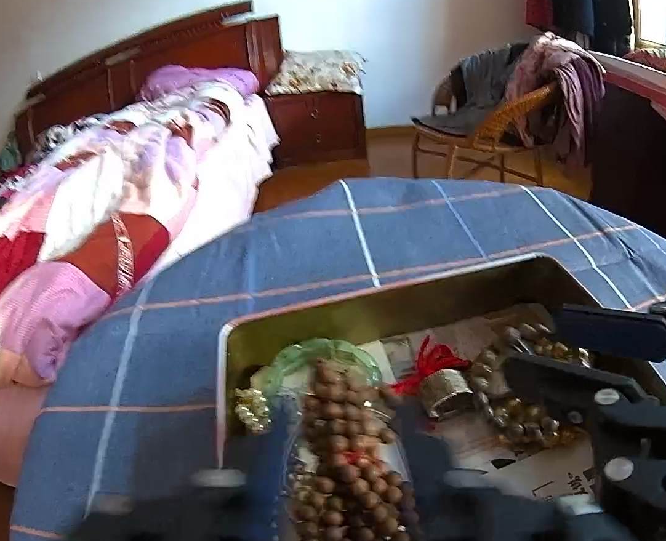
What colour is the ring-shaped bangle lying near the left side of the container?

Pale translucent green

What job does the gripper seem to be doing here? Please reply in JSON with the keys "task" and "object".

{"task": "picking up or putting down jewellery in a metal tin", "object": "string of brown beads"}

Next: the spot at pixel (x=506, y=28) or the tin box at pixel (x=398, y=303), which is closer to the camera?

The tin box at pixel (x=398, y=303)

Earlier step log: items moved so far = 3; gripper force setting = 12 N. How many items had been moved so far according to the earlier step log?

The log says 3 items had been moved so far.

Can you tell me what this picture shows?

A gripper is over an open metal tin of beads and bracelets on a blue checked cloth, with a bed, a nightstand and a wicker chair in the room behind.

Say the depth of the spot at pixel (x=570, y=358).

About 0.162 m

